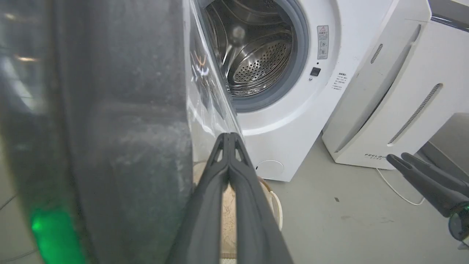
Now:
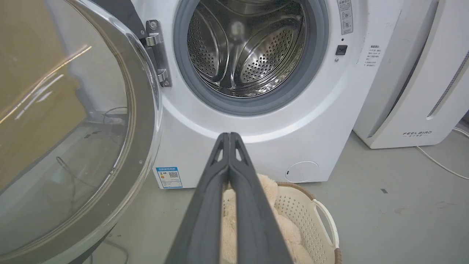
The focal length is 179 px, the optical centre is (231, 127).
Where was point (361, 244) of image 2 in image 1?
[305, 238]
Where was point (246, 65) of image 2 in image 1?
[240, 67]
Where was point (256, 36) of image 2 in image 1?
[254, 43]
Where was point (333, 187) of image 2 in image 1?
[294, 188]
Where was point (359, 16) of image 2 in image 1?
[333, 47]
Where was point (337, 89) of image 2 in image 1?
[307, 103]
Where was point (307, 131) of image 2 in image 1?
[278, 134]
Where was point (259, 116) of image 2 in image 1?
[239, 114]
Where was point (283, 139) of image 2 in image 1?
[257, 137]
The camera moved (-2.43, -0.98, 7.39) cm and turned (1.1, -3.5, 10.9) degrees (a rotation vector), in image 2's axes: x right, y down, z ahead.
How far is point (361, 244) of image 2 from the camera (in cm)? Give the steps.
In image 1: (305, 238)
Lens distortion: too large to triangulate
Estimated depth ≈ 49.4 cm
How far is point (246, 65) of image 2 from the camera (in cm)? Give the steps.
In image 1: (240, 67)
Lens distortion: small
Without the rotation = (240, 67) rotated by (-1.1, 3.5, -10.9) degrees = (240, 69)
Shift in x = 240 - 246 = -6 px, too small to triangulate
Estimated depth ≈ 72.8 cm
